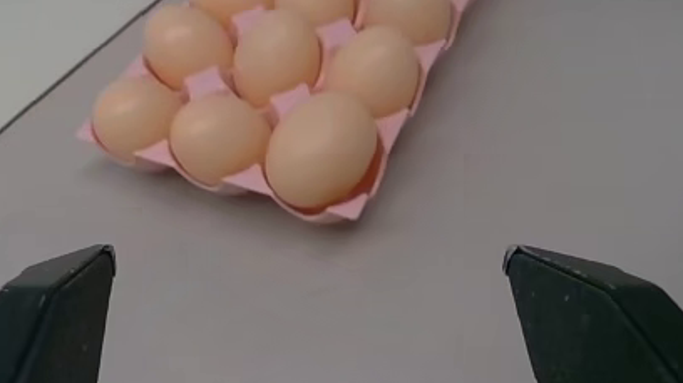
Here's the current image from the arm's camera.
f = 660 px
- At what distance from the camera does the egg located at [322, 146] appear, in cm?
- 25.0 centimetres
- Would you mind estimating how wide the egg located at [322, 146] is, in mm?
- 48 millimetres
